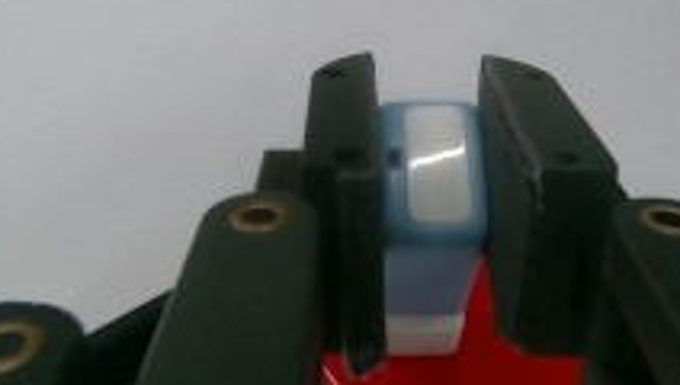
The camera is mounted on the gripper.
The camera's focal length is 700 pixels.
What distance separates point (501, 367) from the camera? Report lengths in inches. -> Approx. 5.2 in
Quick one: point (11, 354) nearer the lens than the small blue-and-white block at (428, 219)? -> Yes
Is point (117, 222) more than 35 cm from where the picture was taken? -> No
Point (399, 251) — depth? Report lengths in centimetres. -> Approx. 9.9 cm
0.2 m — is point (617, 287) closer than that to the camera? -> Yes
